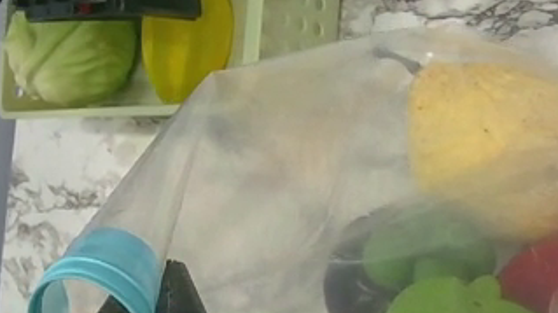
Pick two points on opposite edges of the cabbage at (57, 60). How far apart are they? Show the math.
Physical span: about 9.4 cm
Opposite edges: (7, 56), (131, 66)
Apparent span = sqrt((131 - 7)^2 + (66 - 56)^2) = 124 px
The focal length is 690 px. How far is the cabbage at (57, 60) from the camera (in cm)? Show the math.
Depth = focal length * physical span / apparent span = 690 * 9.4 / 124 = 52.3 cm
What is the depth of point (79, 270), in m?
0.117
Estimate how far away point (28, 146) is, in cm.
69.2
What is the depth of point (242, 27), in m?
0.459
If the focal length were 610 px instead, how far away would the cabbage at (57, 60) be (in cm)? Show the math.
Depth = focal length * physical span / apparent span = 610 * 9.4 / 124 = 46.2 cm
